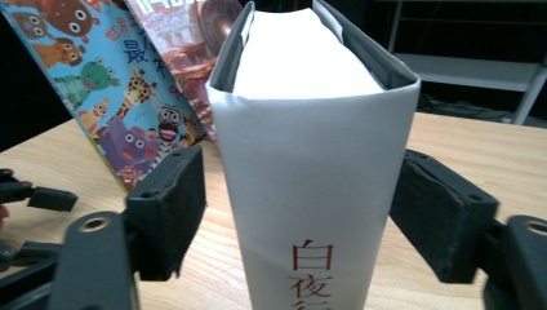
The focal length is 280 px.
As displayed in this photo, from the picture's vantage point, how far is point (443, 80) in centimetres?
165.2

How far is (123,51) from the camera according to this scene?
0.333 m

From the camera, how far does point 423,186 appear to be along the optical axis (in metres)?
0.078

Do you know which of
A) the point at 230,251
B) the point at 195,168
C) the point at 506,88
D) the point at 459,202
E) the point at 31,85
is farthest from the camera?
the point at 506,88

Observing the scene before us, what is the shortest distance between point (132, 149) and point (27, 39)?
0.145 metres

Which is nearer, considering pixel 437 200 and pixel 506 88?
pixel 437 200

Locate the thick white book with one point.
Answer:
(310, 168)

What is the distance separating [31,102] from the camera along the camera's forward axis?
0.962 m

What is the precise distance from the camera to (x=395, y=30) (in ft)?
5.135

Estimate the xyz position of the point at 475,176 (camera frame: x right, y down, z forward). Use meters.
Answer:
(0.254, 0.027, 0.349)

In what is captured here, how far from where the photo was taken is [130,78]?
34.3cm

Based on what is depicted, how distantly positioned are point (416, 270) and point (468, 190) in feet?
0.716

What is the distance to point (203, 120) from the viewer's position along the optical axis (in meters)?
0.354

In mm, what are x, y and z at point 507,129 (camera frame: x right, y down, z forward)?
(368, -39, 435)

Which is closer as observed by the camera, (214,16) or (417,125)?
(214,16)

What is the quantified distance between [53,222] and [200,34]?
28.7 centimetres

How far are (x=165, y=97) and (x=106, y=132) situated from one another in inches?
3.69

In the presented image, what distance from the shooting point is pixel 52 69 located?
276 mm
